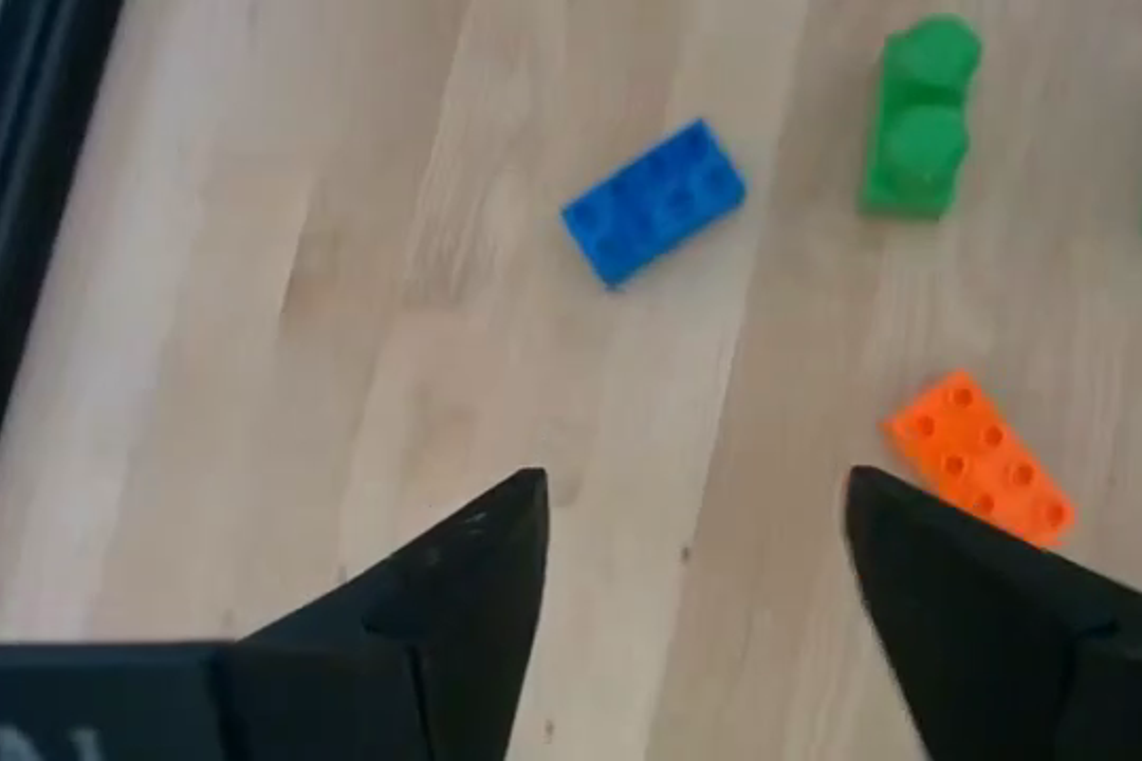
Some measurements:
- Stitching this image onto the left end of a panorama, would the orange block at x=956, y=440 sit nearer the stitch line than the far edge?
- yes
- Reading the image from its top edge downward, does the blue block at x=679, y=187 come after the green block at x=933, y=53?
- yes
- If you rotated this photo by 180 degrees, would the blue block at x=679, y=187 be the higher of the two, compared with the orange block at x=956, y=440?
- no
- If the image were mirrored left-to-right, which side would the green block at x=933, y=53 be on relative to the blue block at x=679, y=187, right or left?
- left
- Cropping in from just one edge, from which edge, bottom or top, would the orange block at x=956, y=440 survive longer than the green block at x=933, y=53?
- top
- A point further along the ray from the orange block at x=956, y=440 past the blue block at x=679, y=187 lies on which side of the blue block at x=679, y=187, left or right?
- left
